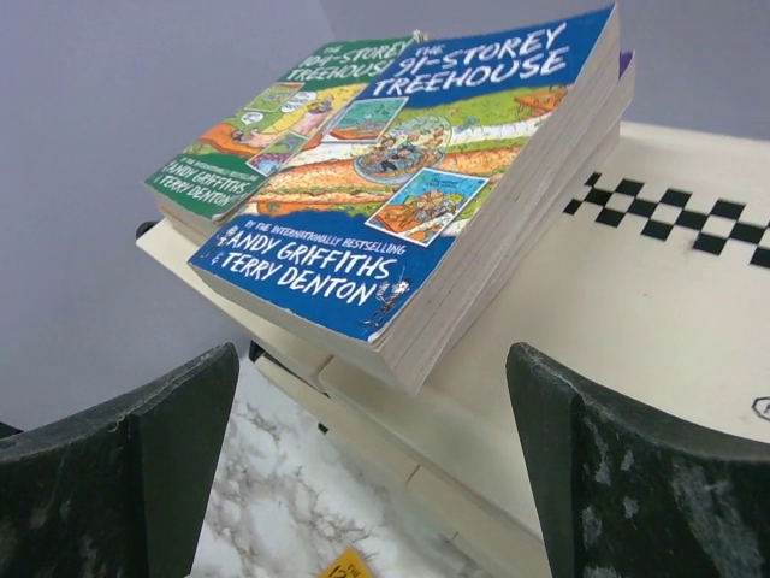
What's the lateral misalignment of the checkered strip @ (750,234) relative to the jaws, in metres? -> 0.180 metres right.
What lateral correction lines the TCP up with the green book, in metres? -> 0.114 metres left.
What's the remaining forward stroke to the green book, in metres? -> 0.172 metres.
